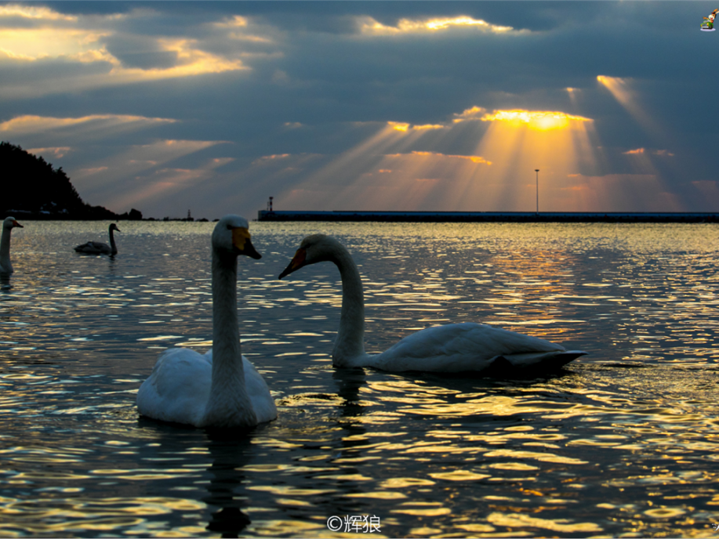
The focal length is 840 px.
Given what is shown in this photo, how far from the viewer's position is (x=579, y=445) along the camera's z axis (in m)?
7.21

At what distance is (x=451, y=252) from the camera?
47.9 metres

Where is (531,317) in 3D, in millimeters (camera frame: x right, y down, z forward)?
(3418, 956, 16755)

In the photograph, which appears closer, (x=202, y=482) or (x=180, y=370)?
(x=202, y=482)

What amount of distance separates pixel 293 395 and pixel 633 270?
80.4 feet

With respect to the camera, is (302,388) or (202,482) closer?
(202,482)

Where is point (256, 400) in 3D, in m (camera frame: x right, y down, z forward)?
(-0.97, 1.23, 7.90)

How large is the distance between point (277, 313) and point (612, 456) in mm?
11239

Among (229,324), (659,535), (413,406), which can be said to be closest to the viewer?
(659,535)

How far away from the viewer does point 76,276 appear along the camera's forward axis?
2699 cm

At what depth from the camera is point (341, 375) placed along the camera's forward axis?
35.3ft

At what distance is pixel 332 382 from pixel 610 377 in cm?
341

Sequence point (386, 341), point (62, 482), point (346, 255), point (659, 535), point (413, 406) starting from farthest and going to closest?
point (386, 341), point (346, 255), point (413, 406), point (62, 482), point (659, 535)

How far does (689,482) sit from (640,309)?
12.4m

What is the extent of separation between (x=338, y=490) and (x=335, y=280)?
21.1 meters

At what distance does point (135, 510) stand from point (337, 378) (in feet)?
17.0

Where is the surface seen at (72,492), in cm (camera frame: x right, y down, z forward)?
(-203, 157, 595)

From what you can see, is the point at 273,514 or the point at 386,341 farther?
the point at 386,341

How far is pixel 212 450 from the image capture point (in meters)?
7.05

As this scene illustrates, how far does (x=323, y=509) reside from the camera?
18.5 feet

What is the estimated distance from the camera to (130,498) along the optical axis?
5.82 meters

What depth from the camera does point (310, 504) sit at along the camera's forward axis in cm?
572

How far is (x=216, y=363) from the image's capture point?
7465 mm
